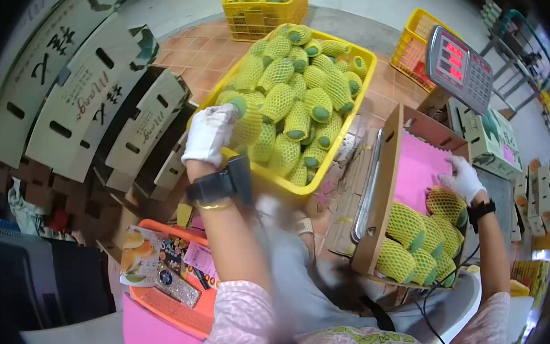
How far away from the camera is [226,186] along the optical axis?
268 millimetres

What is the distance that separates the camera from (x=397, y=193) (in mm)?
453

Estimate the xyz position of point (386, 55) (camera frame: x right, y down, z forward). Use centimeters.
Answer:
(68.9, -73.2, 92.8)

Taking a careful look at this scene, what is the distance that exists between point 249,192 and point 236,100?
0.14m

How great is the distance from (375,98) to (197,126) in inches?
34.94

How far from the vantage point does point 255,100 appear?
0.51 m

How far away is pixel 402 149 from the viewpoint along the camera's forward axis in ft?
1.58

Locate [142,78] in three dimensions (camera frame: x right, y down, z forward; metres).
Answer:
(-0.367, -0.260, 0.415)

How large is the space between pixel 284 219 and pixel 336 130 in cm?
34.4

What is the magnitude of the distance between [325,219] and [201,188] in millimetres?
555

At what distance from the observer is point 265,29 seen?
0.88 m

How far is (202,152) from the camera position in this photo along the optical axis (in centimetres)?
23.9

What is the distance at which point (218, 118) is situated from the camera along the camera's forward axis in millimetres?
243

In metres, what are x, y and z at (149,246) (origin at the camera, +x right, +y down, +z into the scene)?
(-0.399, 0.231, 0.506)

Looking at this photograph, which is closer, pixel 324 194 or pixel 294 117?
pixel 294 117

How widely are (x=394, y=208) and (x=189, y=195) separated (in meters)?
0.39

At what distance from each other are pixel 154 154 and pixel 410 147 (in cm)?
83.7

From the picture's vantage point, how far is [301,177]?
0.54 meters

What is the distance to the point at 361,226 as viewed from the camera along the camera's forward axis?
1.413ft
